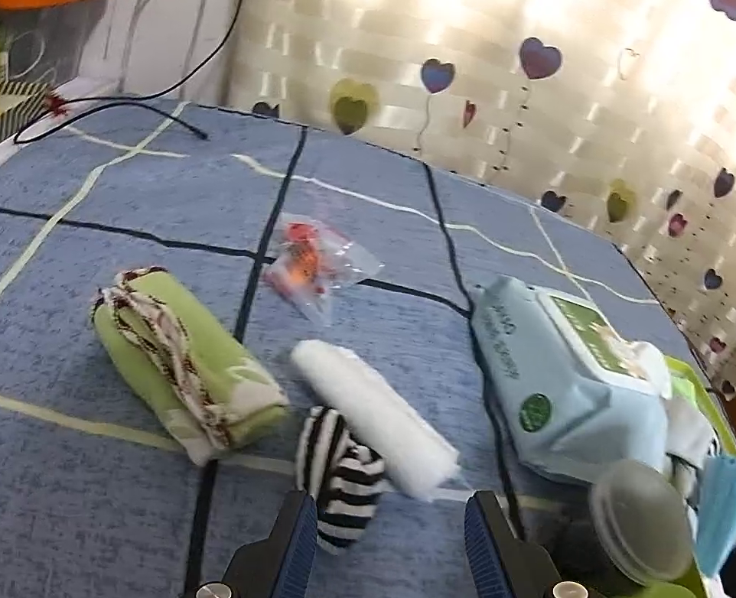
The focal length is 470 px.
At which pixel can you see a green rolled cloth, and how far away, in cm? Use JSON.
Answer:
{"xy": [187, 361], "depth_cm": 19.7}

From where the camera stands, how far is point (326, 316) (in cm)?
29.6

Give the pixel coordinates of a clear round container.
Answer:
[643,522]

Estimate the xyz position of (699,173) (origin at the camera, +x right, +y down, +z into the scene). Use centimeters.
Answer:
(57.1, -25.0, 66.1)

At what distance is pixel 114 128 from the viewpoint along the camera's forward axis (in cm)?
43.0

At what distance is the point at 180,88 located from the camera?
0.564m

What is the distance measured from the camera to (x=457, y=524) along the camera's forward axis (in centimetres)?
21.2

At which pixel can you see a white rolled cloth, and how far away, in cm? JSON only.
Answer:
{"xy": [373, 419], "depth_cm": 22.1}

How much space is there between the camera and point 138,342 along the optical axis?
200 mm

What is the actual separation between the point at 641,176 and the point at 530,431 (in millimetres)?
626

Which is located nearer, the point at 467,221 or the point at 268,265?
the point at 268,265

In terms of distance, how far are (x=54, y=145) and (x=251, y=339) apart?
317mm

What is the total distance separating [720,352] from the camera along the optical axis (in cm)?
87.3

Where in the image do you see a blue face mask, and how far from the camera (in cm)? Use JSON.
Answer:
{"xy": [724, 510], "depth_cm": 21.9}

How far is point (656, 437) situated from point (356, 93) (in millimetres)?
519

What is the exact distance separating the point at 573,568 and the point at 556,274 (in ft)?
1.185

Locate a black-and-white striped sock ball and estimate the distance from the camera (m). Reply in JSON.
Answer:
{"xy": [343, 479], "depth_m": 0.179}

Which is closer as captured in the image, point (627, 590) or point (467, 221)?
point (627, 590)

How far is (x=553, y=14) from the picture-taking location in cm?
55.0

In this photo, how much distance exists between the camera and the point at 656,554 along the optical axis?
0.169 metres

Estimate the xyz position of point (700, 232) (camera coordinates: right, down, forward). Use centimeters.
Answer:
(67.0, -17.0, 78.5)
